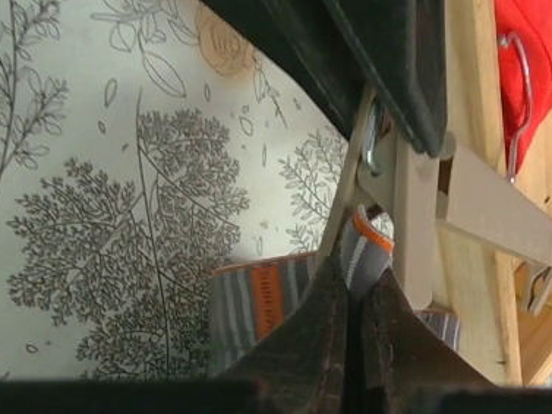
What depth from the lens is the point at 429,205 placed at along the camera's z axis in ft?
0.546

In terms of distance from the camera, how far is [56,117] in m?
0.198

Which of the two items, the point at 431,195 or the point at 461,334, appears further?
the point at 461,334

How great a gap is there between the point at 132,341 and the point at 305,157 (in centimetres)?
10.2

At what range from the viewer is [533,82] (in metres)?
0.303

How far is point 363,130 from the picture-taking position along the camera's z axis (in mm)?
155

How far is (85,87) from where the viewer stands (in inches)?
7.96

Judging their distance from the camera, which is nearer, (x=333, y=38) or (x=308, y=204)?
(x=333, y=38)

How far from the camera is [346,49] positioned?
14.5cm

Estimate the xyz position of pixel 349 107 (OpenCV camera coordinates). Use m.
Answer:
(0.018, -0.025, 0.156)

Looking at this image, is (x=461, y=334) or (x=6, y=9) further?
(x=461, y=334)

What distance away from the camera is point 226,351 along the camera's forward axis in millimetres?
236

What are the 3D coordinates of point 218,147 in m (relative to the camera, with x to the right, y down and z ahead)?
(-0.020, -0.022, 0.241)

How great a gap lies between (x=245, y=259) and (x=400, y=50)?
146 mm

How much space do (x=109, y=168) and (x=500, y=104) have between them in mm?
170

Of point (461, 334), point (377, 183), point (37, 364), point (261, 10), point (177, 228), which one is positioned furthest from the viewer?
point (461, 334)

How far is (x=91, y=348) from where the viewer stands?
21.8 centimetres

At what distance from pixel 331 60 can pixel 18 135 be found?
98 mm

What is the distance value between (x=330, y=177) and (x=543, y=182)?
223 mm

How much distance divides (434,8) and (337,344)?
0.089 meters

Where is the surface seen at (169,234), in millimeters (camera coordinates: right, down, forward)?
(-37, 10, 232)

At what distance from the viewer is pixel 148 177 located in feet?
0.731

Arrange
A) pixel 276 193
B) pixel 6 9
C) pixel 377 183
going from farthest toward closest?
pixel 276 193 → pixel 6 9 → pixel 377 183
